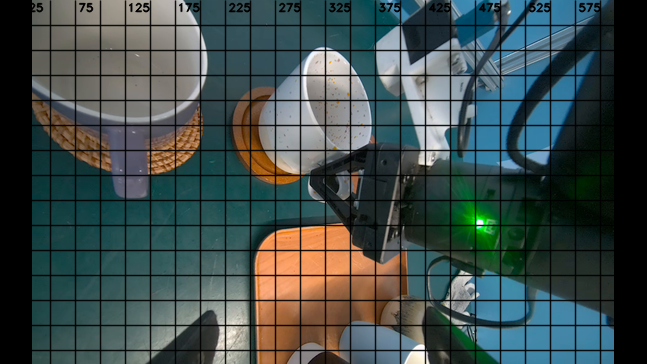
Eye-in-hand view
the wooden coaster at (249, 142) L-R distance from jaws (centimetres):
left by 7
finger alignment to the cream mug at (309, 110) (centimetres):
left by 1, up by 7
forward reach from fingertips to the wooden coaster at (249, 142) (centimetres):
16
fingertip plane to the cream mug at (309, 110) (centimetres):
10
